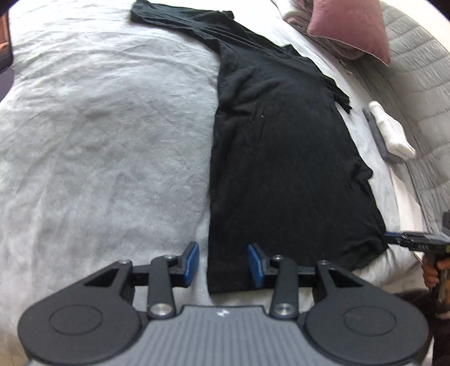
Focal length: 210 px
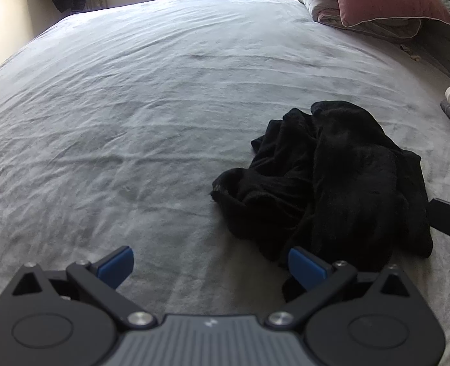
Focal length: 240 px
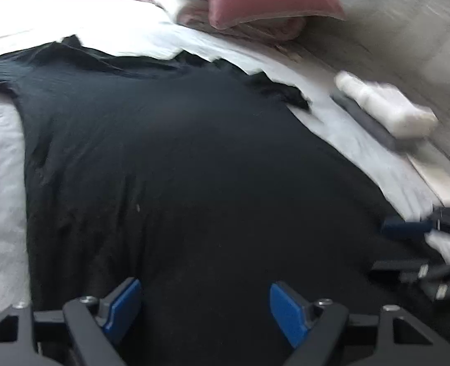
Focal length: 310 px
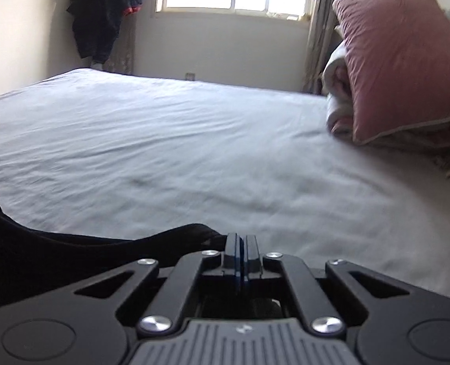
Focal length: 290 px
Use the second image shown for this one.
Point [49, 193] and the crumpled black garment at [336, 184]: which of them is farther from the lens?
point [49, 193]
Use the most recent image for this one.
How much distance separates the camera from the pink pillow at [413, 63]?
0.557 m
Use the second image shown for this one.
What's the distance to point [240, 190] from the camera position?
0.185 m
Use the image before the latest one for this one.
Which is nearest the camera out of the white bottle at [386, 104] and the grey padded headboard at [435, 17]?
the white bottle
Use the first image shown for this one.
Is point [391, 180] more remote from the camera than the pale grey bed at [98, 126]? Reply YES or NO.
YES
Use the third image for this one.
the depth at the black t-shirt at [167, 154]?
0.242 m
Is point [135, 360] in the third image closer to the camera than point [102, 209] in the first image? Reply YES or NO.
YES
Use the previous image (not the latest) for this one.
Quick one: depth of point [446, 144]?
0.678 m
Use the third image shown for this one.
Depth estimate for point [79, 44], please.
0.390 m
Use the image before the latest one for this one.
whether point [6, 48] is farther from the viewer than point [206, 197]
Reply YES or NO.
YES
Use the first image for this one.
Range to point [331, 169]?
0.290 m
